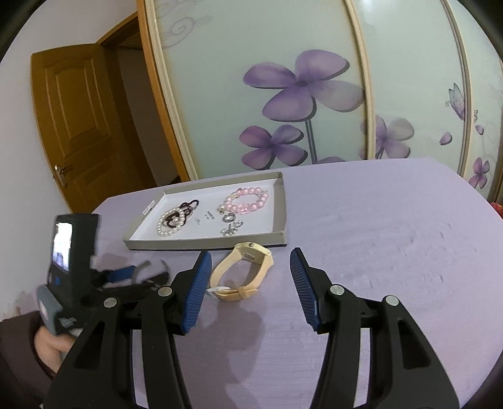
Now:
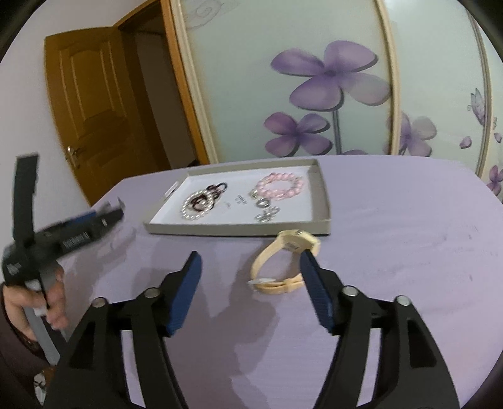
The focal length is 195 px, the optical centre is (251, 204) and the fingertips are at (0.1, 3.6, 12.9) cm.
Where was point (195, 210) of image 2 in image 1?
[169, 227]
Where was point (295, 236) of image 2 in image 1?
[249, 248]
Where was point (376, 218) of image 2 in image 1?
[337, 225]
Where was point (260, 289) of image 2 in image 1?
[219, 296]
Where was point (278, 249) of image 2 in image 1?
[237, 260]
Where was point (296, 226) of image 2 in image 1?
[254, 238]
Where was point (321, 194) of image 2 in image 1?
[281, 206]
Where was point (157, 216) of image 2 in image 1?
[136, 233]
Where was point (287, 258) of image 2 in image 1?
[247, 267]
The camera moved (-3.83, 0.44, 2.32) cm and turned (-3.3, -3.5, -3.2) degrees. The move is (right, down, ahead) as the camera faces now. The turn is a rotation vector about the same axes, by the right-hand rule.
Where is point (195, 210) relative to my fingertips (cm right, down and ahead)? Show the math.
In image 1: (169, 227)
Lens distortion: too large to triangulate
Depth by eye: about 33.9 cm
Right of the camera: about -10.0 cm
Down from the camera: about 1.1 cm
Offset = (right, down, depth) - fingertips = (-10.0, 1.1, 33.9) - (0.1, 3.6, 12.9) = (-10.1, -2.5, 21.0) cm
Would closing now pinch that exact spot? no
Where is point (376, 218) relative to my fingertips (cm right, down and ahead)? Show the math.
In image 1: (337, 225)
Lens distortion: too large to triangulate
Depth by eye: about 23.7 cm
Right of the camera: about 18.0 cm
Down from the camera: about 2.1 cm
Offset = (right, down, depth) - fingertips = (18.0, 2.1, 23.7) - (0.1, 3.6, 12.9) = (17.9, -1.5, 10.8) cm
Would closing now pinch that exact spot? no
